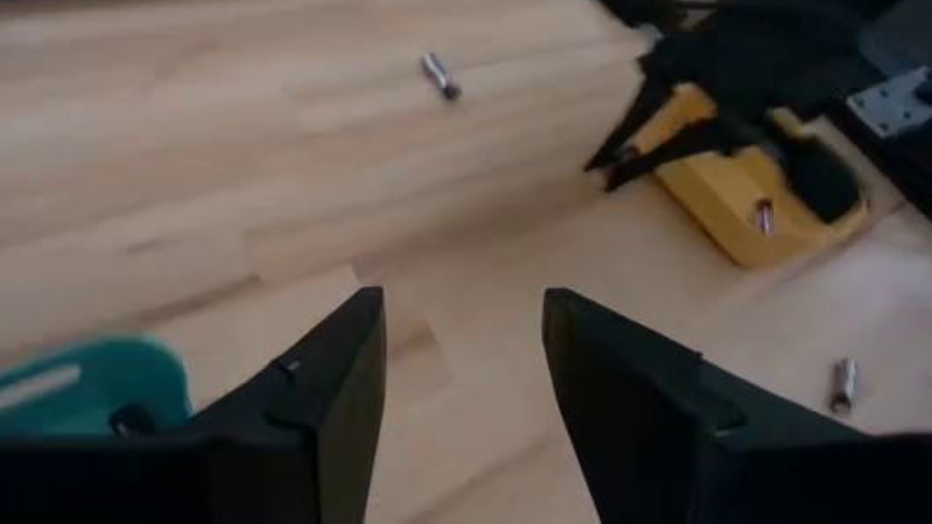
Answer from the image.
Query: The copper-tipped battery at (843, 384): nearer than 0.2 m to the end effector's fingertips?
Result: nope
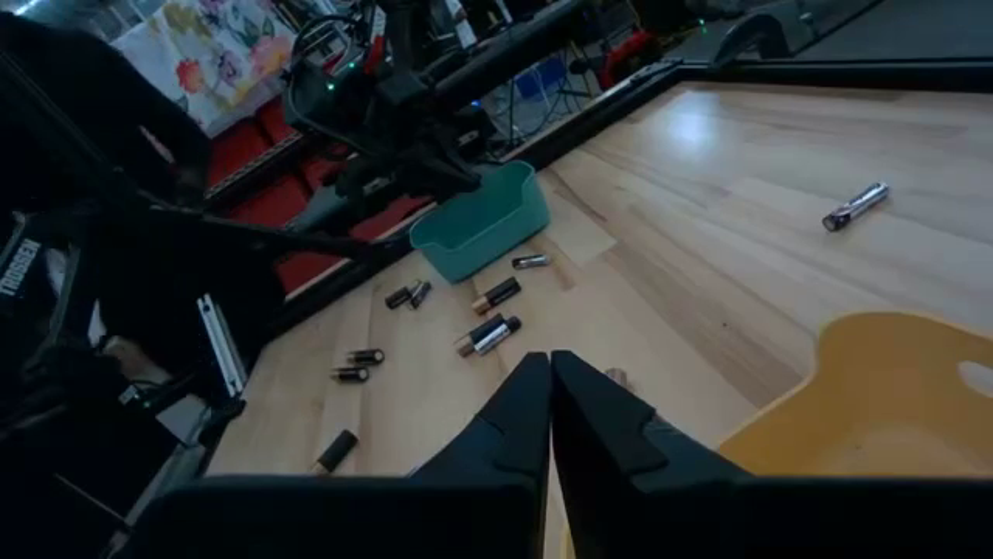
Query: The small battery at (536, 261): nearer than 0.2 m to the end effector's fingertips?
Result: nope
